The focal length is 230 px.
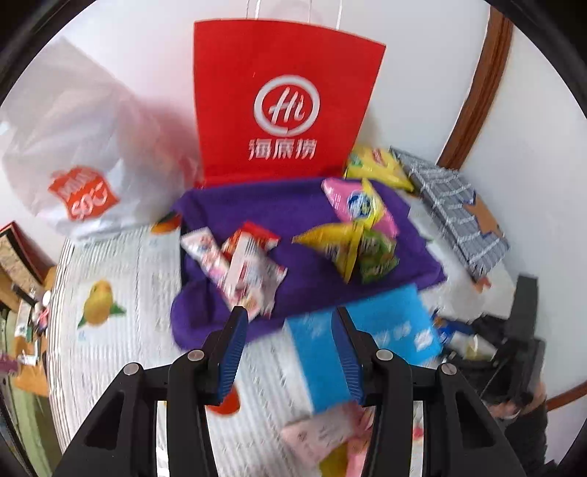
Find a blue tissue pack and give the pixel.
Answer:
[330,348]

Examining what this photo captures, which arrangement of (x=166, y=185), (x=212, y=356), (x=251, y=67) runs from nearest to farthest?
(x=212, y=356)
(x=251, y=67)
(x=166, y=185)

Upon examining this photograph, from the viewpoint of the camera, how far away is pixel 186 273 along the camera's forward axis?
0.753 feet

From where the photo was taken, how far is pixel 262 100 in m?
0.224

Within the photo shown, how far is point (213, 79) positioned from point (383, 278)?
12.92 inches

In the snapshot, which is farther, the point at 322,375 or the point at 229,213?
the point at 229,213

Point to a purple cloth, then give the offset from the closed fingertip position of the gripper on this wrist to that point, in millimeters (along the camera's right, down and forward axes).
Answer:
(294, 220), offset (6, -86, 199)

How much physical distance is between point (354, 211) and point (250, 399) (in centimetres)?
26.6

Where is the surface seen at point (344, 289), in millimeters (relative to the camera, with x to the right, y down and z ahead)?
(68, 42, 272)

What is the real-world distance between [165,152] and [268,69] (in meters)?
0.171

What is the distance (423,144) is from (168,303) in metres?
0.690

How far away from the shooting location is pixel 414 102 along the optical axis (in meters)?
0.383

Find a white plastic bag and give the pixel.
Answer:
(73,146)

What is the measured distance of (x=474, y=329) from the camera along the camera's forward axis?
21.1 cm

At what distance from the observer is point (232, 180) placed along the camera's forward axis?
1.021 ft

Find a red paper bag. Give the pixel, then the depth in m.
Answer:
(286,99), 0.229 m

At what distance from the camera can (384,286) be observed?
28.0cm

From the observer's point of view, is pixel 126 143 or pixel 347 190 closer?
pixel 126 143

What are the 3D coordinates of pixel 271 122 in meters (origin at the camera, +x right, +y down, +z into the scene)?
(-0.024, -0.170, 0.252)

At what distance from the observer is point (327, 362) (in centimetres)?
16.8

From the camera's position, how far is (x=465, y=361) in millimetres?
178
